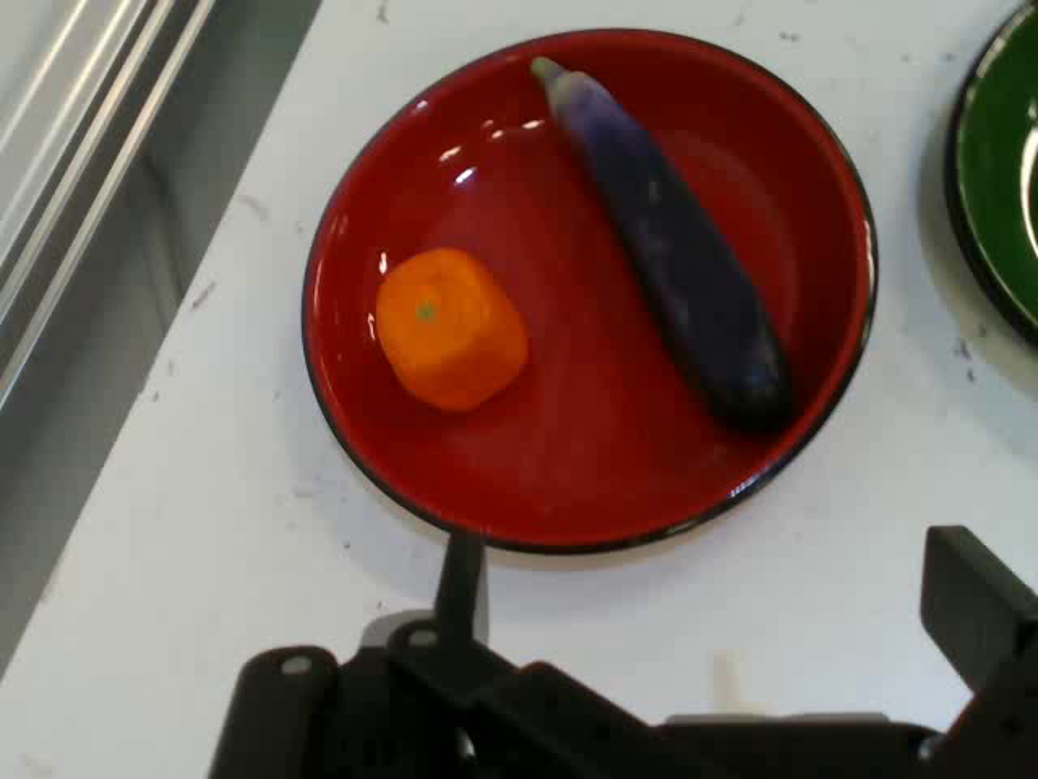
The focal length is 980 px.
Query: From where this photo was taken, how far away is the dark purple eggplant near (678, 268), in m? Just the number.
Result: 0.40
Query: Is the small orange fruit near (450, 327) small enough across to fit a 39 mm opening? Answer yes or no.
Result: No.
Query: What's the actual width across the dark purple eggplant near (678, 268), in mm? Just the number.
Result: 37
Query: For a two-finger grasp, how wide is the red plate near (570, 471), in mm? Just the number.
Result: 241
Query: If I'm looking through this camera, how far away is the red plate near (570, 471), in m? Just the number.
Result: 0.42
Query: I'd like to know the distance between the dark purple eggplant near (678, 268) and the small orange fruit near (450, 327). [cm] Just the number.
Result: 10
